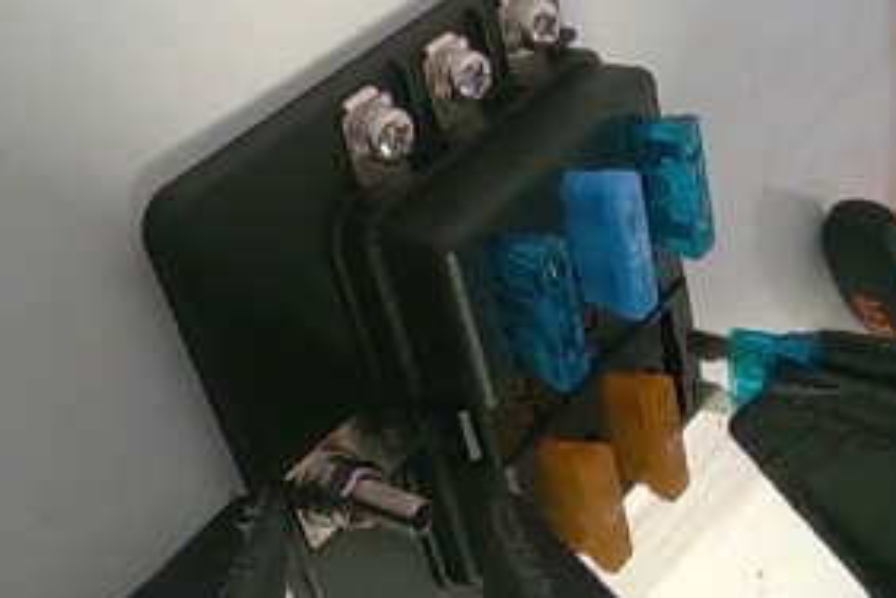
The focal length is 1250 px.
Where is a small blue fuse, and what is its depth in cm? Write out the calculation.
Location: (668, 147)
Endpoints: (661, 117), (684, 255)
Size in pixels = sqrt((684 - 661)^2 + (255 - 117)^2) = 140 px
Actual size ≈ 1.8 cm
Depth = focal length * actual size / size in pixels = 1250 * 1.8 / 140 = 16.1 cm
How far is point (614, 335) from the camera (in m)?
0.162
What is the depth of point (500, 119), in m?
0.155
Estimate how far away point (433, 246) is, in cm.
13.8
